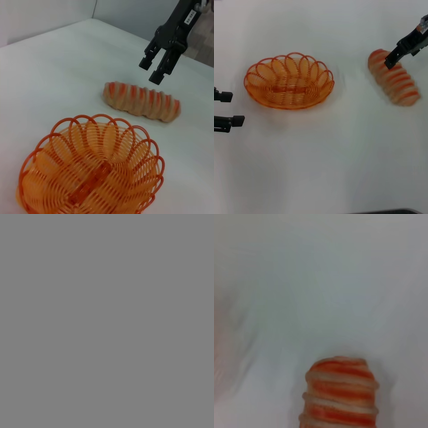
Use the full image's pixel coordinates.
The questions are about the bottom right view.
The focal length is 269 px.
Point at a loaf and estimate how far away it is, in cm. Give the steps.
Position in the image: (340, 392)
Opposite edges: (305, 392), (376, 392)
Apparent span = 376 - 305 = 71 px
Actual span ≈ 5.7 cm
Depth = focal length · actual span / apparent span = 269 · 5.7 / 71 = 21.6 cm
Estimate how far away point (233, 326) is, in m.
0.278
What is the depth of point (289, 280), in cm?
28.3
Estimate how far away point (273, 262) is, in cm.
29.0
